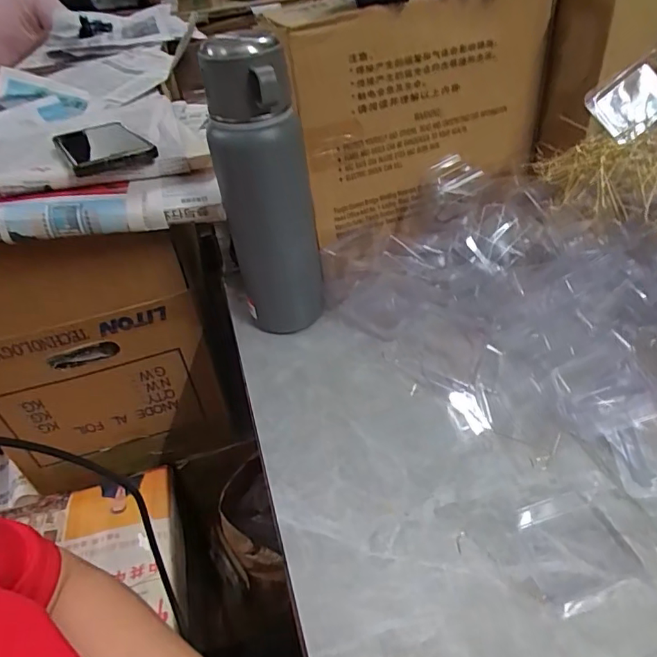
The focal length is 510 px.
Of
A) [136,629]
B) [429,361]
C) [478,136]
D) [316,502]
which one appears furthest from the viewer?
[478,136]

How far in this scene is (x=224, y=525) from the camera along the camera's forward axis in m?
0.69

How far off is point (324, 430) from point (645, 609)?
0.25 m

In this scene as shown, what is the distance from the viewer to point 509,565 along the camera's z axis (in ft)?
1.11

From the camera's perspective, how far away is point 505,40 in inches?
20.65

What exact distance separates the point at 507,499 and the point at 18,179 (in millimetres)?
514

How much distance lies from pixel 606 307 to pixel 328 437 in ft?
0.98

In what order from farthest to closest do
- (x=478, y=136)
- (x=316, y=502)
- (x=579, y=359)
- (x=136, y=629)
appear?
(x=478, y=136), (x=579, y=359), (x=316, y=502), (x=136, y=629)

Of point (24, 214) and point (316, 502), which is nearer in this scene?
point (316, 502)

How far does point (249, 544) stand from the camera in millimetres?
673

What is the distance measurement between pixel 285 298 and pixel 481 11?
33.9 cm

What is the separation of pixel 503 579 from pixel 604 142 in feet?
1.27

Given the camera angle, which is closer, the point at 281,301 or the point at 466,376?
the point at 466,376

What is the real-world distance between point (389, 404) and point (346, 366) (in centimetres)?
6.4

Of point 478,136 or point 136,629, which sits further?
point 478,136

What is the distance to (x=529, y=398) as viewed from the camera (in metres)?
0.44

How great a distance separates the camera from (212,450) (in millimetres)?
851

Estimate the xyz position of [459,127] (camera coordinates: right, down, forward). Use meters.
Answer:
(0.144, -0.219, 0.555)

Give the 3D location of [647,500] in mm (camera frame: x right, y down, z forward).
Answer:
(229, 124, 364)

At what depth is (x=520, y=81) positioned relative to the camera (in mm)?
550

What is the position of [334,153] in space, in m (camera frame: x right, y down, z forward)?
(0.006, -0.180, 0.519)

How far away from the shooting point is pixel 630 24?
48.5 cm

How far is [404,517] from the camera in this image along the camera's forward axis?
376 millimetres
